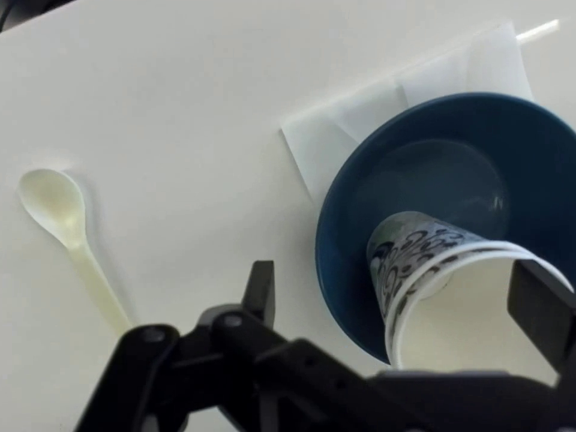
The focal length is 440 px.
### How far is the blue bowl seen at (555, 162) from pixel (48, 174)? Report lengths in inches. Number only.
12.5

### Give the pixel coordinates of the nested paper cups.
(408, 254)

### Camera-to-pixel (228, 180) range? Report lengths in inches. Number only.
12.0

